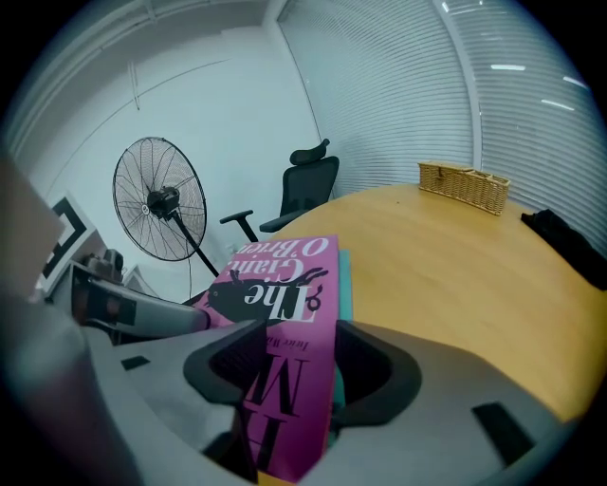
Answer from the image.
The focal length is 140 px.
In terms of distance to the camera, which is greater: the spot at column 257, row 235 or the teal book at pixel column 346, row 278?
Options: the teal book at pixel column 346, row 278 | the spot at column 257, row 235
the spot at column 257, row 235
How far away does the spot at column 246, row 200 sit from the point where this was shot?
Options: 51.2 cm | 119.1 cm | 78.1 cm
119.1 cm
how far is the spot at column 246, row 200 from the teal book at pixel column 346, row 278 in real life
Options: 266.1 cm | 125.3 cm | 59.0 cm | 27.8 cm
125.3 cm
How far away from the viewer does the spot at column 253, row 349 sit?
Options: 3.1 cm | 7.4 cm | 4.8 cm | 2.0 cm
7.4 cm
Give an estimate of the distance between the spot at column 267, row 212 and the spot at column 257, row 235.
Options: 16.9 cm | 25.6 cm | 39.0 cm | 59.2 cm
25.6 cm
